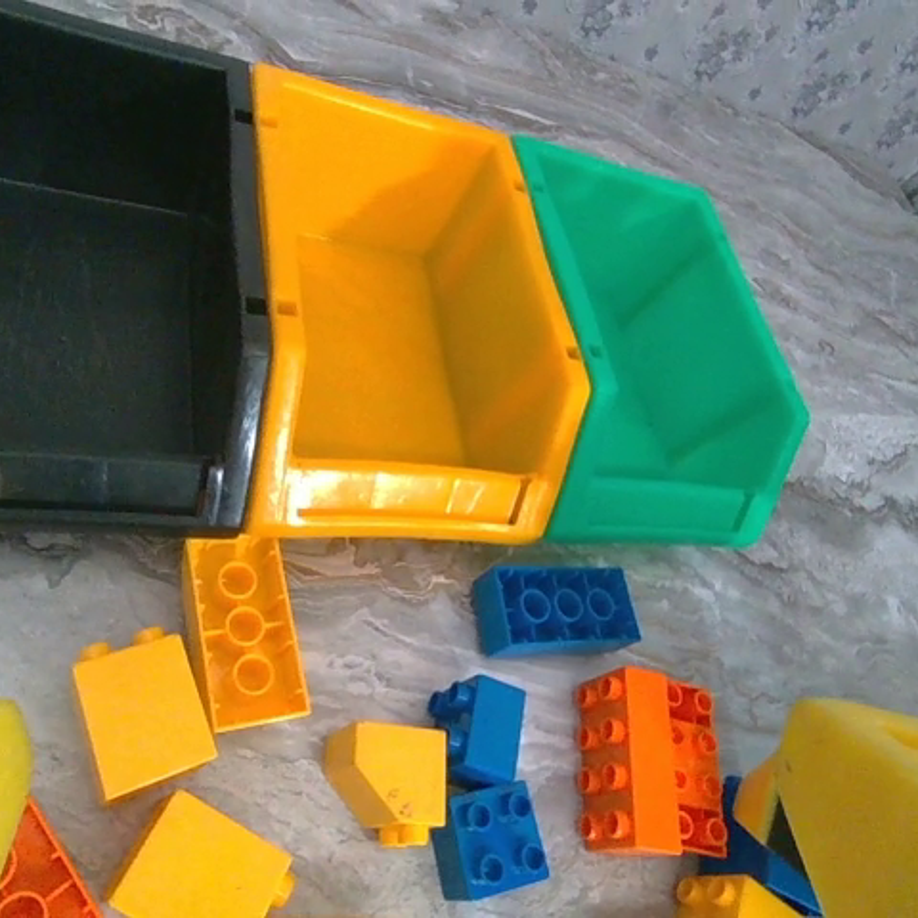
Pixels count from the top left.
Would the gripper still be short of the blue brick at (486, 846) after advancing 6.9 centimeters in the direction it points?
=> yes
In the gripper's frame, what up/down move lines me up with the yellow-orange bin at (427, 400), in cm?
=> down: 5.3 centimeters
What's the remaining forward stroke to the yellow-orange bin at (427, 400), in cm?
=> 25.7 centimeters
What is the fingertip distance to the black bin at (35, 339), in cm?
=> 25.0 centimeters
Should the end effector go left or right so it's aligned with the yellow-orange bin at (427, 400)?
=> right
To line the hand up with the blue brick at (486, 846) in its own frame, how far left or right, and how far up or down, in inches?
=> right: 1.1 inches, down: 5.9 inches
